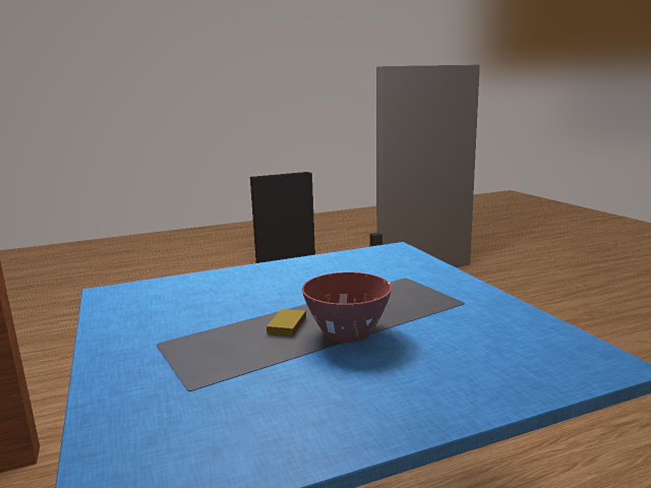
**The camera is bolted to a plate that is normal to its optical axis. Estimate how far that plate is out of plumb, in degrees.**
16°

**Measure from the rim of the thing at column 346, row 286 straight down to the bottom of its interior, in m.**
0.103 meters

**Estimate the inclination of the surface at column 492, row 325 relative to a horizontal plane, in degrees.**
0°

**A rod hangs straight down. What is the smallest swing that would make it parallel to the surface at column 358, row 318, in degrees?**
22°

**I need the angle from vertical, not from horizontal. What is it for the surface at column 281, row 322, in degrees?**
88°

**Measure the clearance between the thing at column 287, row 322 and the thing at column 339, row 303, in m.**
0.044 meters

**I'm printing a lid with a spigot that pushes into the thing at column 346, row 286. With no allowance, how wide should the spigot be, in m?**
0.185 meters

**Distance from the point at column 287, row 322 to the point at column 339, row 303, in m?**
0.129 meters

